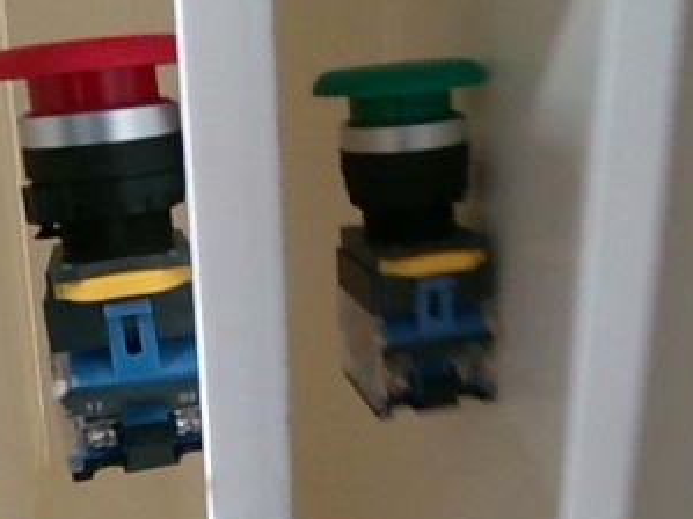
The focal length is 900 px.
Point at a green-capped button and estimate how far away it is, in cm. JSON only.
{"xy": [388, 96], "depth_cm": 19.3}
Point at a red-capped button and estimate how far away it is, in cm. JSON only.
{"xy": [77, 75], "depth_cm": 15.3}
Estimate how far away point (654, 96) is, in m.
0.14
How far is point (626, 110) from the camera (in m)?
0.14
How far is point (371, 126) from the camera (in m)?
0.20
